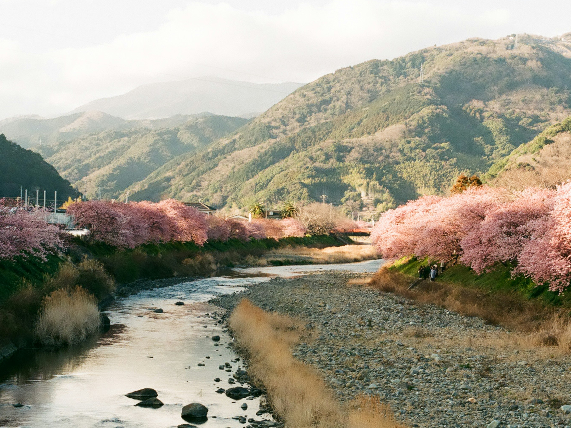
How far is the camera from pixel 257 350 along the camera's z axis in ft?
90.4

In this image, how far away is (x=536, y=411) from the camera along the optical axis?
56.1ft

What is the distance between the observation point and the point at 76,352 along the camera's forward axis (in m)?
28.0

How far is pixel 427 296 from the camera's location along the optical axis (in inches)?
1741

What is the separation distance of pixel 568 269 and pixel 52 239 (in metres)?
31.7

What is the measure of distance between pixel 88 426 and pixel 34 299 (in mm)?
15150

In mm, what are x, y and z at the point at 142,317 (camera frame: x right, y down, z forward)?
(-9040, 6564, 38727)

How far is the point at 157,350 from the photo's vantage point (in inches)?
1138

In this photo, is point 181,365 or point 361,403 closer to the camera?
point 361,403

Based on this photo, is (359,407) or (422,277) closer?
(359,407)

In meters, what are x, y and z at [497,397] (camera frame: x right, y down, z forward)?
(6.59, 5.72, 18.66)

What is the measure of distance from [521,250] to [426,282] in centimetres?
1441

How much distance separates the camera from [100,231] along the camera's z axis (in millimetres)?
65993

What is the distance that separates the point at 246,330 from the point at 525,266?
1546cm

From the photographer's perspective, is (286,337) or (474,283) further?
(474,283)

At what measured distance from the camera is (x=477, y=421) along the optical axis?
16.6m

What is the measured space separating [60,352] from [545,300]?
2504 cm

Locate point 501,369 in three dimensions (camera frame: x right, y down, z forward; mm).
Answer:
(7971, 5732, 22079)

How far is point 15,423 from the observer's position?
699 inches

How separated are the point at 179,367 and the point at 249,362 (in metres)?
2.97

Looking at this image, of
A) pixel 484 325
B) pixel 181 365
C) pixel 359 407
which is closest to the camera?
pixel 359 407

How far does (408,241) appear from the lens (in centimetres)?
5806

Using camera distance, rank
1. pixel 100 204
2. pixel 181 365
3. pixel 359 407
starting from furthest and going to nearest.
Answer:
pixel 100 204, pixel 181 365, pixel 359 407
